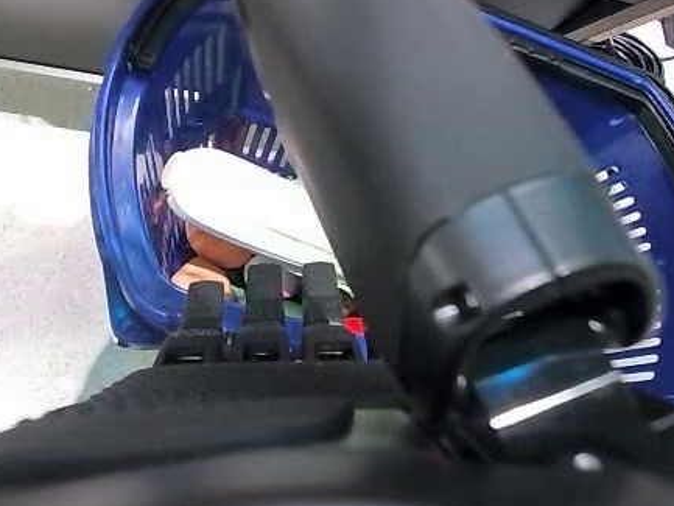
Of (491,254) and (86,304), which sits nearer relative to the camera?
(491,254)

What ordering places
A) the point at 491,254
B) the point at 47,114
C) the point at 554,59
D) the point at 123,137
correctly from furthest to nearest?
the point at 47,114
the point at 554,59
the point at 123,137
the point at 491,254

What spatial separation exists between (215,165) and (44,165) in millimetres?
302

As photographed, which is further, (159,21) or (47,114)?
(47,114)

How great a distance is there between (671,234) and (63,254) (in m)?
0.577

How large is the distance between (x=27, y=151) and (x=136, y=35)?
0.355 metres

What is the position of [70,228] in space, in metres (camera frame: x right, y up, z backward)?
(-0.296, 0.028, -0.510)

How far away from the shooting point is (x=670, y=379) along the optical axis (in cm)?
34.6

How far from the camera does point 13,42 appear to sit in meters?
0.520

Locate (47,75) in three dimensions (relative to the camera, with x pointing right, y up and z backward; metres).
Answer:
(-0.358, 0.221, -0.556)

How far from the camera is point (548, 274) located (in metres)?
0.048

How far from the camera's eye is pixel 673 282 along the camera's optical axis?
38.6 centimetres

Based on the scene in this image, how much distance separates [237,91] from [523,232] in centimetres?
39.8

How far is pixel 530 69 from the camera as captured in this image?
0.399 m

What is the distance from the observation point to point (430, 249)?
5.2 cm

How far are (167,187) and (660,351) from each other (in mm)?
383

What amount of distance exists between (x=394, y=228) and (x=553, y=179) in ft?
0.059

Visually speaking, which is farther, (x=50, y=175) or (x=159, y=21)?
(x=50, y=175)

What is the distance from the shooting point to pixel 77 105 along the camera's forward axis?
0.557 m

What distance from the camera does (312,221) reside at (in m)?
0.381

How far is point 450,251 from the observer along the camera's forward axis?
0.051m

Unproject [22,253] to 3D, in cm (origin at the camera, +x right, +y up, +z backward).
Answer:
(-33.4, 0.0, -48.5)

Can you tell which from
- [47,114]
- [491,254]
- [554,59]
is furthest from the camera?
[47,114]
